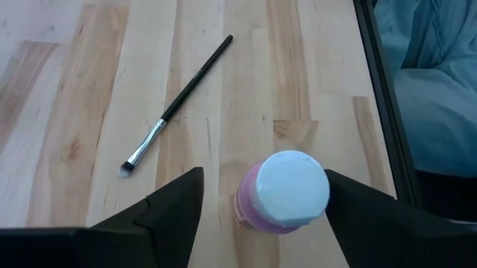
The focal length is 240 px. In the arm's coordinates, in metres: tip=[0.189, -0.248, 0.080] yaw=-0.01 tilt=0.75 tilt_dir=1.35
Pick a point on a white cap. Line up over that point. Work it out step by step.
White cap: pixel (291, 190)
Spot straight below the gripper: (262, 178)
Error right in the image ≈ 0.002 m
Error up in the image ≈ -0.009 m
Image right, in the arm's axes = (cos(yaw), sin(yaw)) = (cos(-0.01), sin(-0.01)) = (1.000, -0.010)
Image up, in the arm's axes = (-sin(yaw), cos(yaw)) = (0.010, 1.000)
Move = error right × image right + error up × image up = 0.002 × (1.000, -0.010) + (-0.009) × (0.010, 1.000) = (0.002, -0.009) m
New position = tip + move = (0.189, -0.248) + (0.002, -0.009) = (0.191, -0.257) m
Distance to move = √(0.002² + (-0.009)²) = 0.009 m
Lined up to begin with (within 0.02 m)? 0.009 < 0.02, so yes
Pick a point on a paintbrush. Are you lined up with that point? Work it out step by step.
Paintbrush: pixel (128, 167)
Spot straight below the gripper: (262, 178)
Error right in the image ≈ -0.078 m
Error up in the image ≈ 0.021 m
Image right, in the arm's axes = (cos(yaw), sin(yaw)) = (cos(-0.01), sin(-0.01)) = (1.000, -0.010)
Image up, in the arm's axes = (-sin(yaw), cos(yaw)) = (0.010, 1.000)
Move = error right × image right + error up × image up = -0.078 × (1.000, -0.010) + 0.021 × (0.010, 1.000) = (-0.078, 0.022) m
New position = tip + move = (0.189, -0.248) + (-0.078, 0.022) = (0.111, -0.226) m
Distance to move = √((-0.078)² + 0.022²) = 0.081 m
Lined up (within 0.02 m)? 0.081 ≥ 0.02, so no
